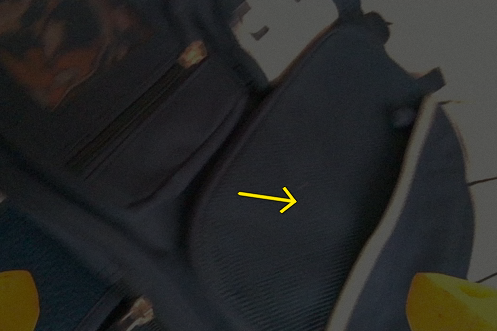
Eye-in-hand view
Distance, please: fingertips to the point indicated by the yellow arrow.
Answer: Around 0.131 m, I'd say.
